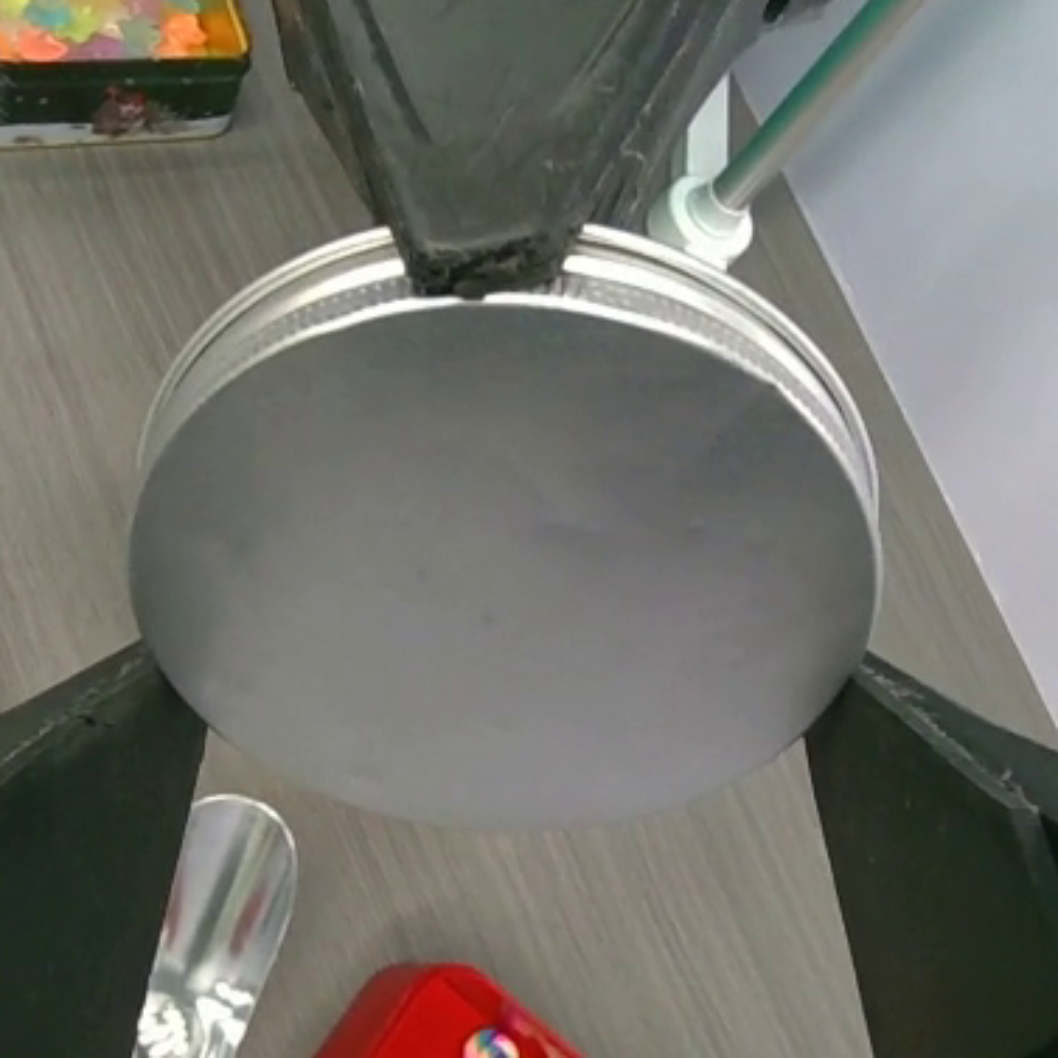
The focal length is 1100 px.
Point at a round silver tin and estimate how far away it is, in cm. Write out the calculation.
Pixel: (514, 557)
Endpoints: (133, 529), (876, 529)
Size in the image = 876 − 133 = 743 px
Real size ≈ 7.5 cm
Distance from the camera = focal length × real size ÷ size in the image = 1100 × 7.5 ÷ 743 = 11.1 cm
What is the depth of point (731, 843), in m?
0.53
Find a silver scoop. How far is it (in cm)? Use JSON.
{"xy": [234, 871], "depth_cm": 42.6}
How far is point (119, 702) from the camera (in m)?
0.12
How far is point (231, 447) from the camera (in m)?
0.10
